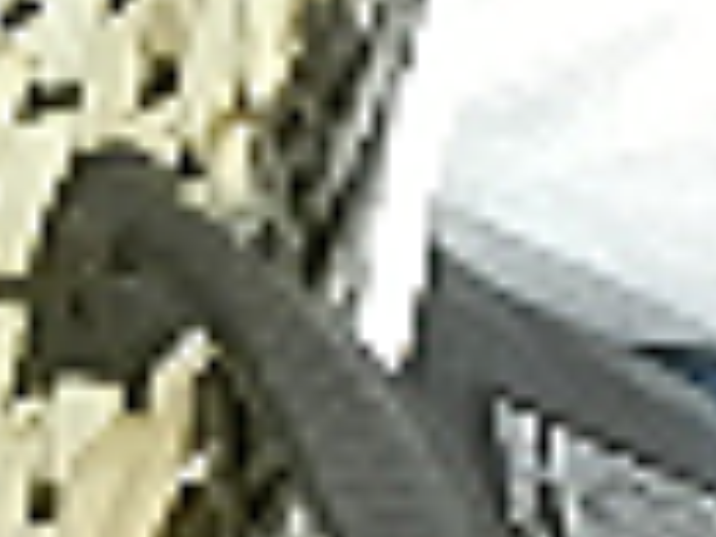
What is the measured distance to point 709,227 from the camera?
0.922 feet

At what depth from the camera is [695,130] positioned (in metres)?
0.245

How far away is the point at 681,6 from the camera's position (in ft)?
0.688

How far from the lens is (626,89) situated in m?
0.232
